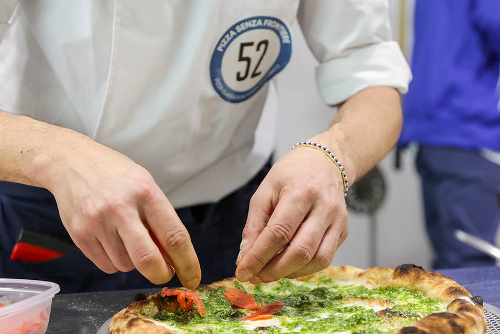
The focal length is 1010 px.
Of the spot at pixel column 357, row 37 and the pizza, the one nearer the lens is the pizza.
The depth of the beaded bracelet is 37.9 in.
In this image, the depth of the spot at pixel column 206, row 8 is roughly 39.3 in.
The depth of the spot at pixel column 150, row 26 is 39.1 in.
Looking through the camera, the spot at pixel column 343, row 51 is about 44.0 in away.
